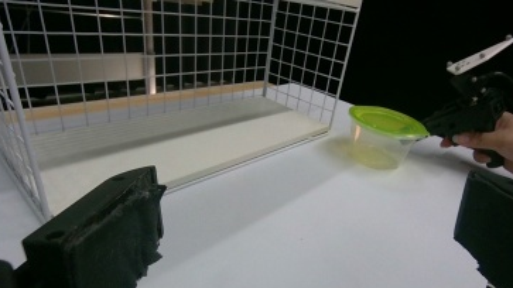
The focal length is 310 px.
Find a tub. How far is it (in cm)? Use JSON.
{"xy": [385, 134], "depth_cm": 38.5}
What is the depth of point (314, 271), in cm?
24.8
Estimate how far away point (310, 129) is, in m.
0.48
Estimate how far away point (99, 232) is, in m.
0.06
